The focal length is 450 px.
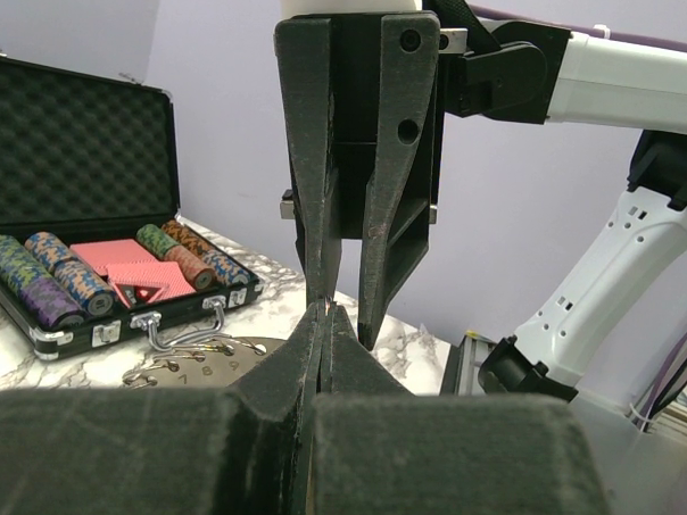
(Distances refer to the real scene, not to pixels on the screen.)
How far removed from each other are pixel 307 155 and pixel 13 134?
1.832 ft

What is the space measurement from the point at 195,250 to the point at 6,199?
0.771ft

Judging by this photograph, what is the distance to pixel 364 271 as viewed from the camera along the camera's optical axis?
0.524 feet

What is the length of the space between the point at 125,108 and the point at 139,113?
0.86 inches

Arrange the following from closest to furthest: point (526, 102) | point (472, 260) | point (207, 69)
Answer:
point (526, 102), point (472, 260), point (207, 69)

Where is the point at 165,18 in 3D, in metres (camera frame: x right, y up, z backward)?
(-0.323, 0.434, -0.806)

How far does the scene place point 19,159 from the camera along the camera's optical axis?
0.557 meters

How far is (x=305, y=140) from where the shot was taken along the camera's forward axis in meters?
0.172

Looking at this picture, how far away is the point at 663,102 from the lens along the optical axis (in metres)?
0.316

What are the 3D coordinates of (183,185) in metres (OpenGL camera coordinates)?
(-0.319, 0.143, -0.890)

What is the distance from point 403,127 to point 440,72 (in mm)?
42

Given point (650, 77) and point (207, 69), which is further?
point (207, 69)

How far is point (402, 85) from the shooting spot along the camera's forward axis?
0.543ft

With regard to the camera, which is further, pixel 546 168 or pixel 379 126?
pixel 546 168

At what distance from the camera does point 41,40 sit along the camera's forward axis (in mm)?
647

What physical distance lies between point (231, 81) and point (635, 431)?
89.1cm

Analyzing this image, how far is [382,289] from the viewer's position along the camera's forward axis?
16.7 cm

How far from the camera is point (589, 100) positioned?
0.966 ft

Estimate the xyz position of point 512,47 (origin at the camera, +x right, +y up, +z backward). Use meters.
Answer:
(0.093, 0.116, -0.244)

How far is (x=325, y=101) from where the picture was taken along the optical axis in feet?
0.561

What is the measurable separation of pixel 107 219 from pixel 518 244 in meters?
0.639

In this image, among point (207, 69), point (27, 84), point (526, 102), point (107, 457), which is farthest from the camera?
point (207, 69)

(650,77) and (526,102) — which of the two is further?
(650,77)
